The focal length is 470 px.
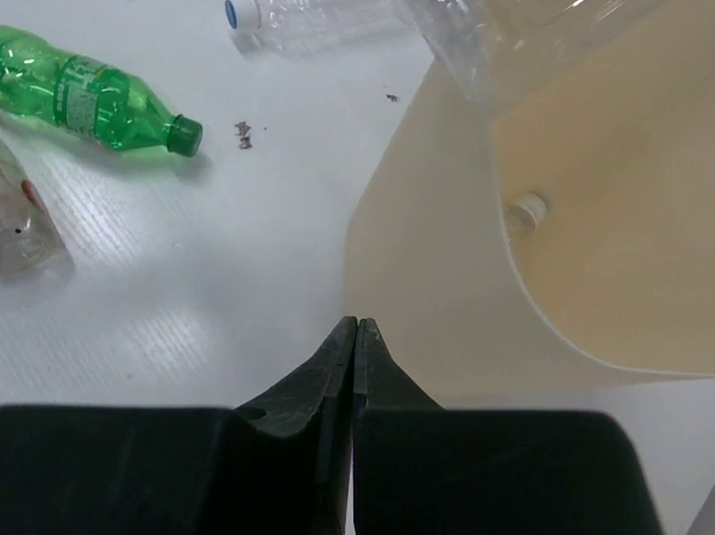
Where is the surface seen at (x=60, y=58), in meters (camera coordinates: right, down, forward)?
(-0.220, -0.155, 0.352)

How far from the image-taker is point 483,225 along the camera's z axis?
17.6 centimetres

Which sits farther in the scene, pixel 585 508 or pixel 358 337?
pixel 358 337

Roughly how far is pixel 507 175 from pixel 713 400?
0.364 m

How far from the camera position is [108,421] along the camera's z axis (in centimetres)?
3.4

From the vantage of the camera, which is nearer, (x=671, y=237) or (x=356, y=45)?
(x=671, y=237)

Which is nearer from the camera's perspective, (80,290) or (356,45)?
(80,290)

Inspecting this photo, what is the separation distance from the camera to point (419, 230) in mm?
243

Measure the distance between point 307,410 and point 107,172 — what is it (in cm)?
38.2

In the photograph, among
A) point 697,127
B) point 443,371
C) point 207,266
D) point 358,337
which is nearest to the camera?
point 358,337

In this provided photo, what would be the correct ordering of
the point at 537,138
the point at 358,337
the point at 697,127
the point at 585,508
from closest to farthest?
the point at 585,508
the point at 358,337
the point at 697,127
the point at 537,138

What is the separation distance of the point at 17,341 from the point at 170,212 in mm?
142

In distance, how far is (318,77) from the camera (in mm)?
481

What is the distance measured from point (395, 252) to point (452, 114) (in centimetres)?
9.7

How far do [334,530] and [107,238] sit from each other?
1.183 ft

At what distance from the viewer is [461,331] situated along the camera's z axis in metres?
0.209

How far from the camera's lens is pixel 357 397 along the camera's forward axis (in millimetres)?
85

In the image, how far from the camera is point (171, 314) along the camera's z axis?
0.366 metres

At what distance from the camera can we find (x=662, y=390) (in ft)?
1.562

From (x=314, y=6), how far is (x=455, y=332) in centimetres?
43.5

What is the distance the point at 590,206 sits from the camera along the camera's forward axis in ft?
1.218

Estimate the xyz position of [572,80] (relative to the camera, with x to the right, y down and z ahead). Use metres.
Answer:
(0.138, -0.120, 0.292)

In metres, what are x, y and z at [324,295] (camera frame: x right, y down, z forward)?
(-0.028, 0.024, 0.406)
